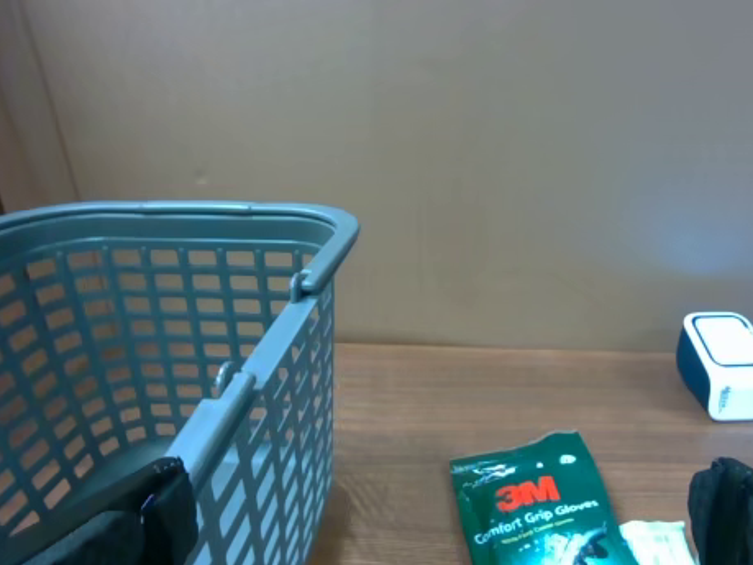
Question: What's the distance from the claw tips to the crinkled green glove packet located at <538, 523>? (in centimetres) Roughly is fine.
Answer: 40

